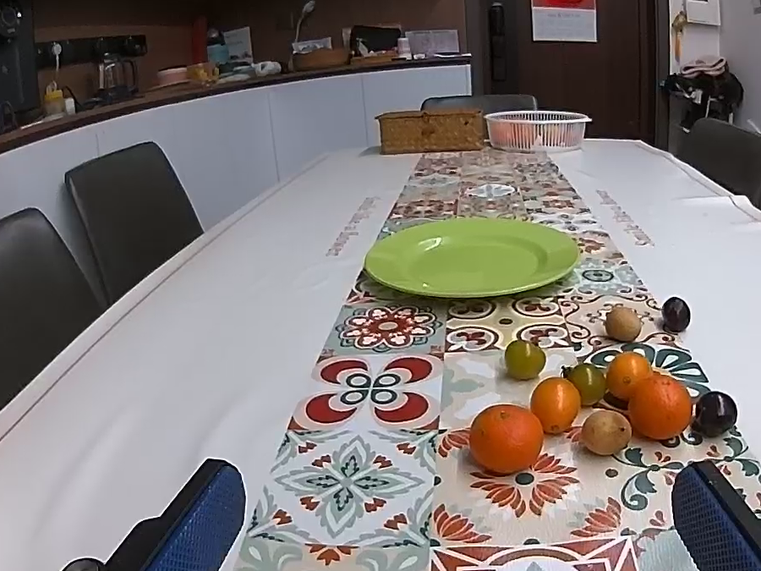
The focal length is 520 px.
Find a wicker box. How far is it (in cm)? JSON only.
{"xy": [443, 129], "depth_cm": 121.5}
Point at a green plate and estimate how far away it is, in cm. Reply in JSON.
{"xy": [457, 258], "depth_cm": 56.5}
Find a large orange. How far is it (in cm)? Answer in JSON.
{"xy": [504, 434], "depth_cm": 27.3}
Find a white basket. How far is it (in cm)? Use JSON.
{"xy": [522, 132], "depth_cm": 116.7}
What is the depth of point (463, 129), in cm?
121.4
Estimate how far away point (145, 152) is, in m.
1.14
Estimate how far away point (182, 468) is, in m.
0.29
